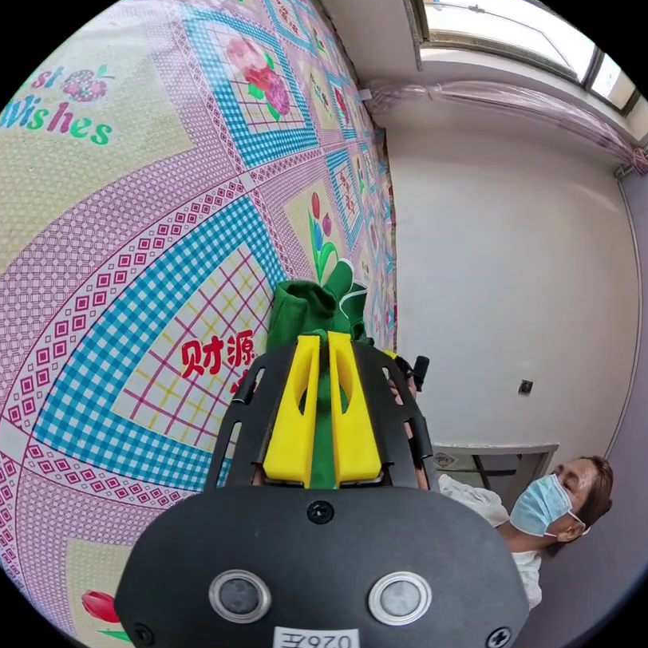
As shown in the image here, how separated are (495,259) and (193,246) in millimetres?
1493

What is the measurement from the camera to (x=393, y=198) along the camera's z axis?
132.4cm

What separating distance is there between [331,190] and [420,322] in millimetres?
1138

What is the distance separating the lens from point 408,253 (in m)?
1.33

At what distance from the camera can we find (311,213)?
1.048 ft

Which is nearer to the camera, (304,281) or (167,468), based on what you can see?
(167,468)

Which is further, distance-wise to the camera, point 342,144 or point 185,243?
point 342,144

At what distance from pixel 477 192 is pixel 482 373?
1.13 meters

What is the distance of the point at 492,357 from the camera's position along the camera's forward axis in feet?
3.76

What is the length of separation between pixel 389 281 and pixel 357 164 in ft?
2.50

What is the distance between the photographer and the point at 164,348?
0.12 m

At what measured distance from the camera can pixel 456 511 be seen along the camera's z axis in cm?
3.9

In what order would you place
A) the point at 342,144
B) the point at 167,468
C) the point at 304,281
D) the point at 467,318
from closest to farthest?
the point at 167,468 → the point at 304,281 → the point at 342,144 → the point at 467,318

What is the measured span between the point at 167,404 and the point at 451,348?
1.46 metres

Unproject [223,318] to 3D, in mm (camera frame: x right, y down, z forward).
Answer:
(-81, -5, 169)

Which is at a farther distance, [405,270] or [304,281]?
[405,270]

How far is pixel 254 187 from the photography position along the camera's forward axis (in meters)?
0.20

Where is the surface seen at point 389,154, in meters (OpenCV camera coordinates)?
(0.446, -1.190, 1.272)

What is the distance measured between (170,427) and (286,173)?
0.30m

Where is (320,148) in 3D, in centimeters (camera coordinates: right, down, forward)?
(-0.8, -32.6, 34.5)

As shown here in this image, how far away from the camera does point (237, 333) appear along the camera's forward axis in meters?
0.19

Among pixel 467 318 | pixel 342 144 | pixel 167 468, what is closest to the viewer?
pixel 167 468

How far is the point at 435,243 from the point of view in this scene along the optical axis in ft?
4.06
